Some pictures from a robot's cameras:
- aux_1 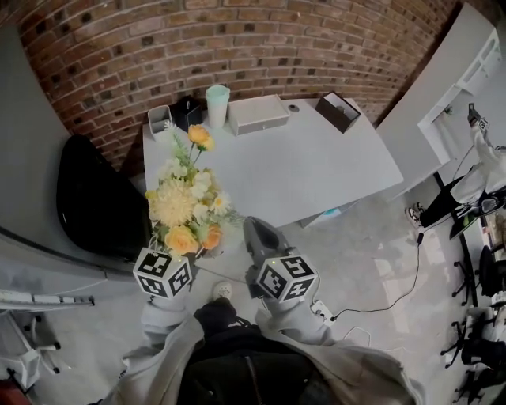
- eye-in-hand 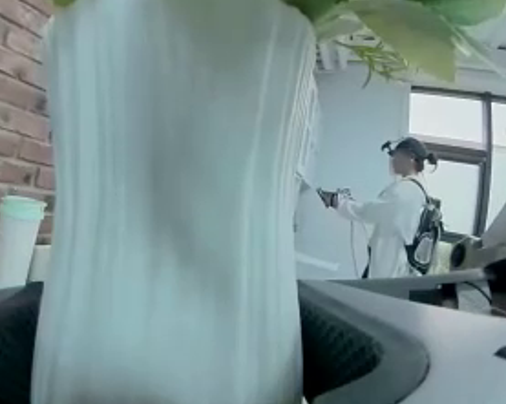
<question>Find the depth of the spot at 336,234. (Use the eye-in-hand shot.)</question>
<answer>It's roughly 2.42 m from the lens.</answer>
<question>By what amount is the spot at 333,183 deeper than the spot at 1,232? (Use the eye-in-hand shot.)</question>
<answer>by 2.31 m</answer>
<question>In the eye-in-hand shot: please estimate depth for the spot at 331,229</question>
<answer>Depth: 2.43 m.</answer>
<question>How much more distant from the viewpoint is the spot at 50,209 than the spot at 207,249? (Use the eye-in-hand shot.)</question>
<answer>Around 0.52 m, I think.</answer>
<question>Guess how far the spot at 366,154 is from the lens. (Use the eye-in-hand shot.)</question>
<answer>Its depth is about 2.65 m.</answer>
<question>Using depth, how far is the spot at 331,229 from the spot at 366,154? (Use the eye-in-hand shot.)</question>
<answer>It comes to 0.81 m.</answer>
